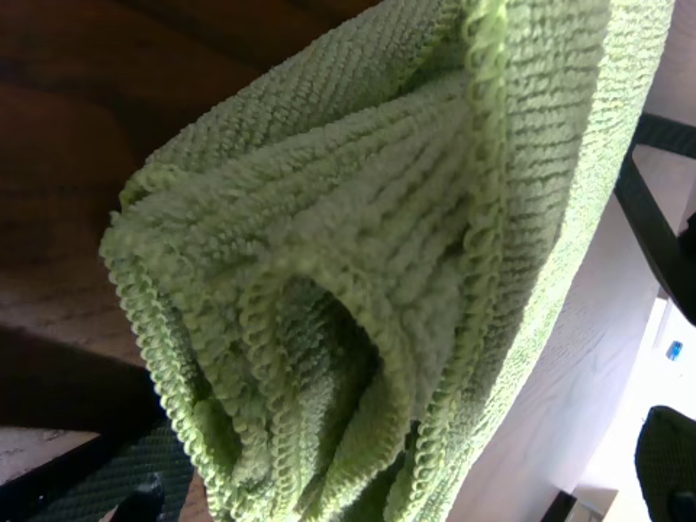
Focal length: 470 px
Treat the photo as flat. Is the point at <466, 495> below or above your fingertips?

below

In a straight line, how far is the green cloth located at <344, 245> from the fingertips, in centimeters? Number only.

5.7

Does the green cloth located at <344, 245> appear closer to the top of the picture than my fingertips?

yes

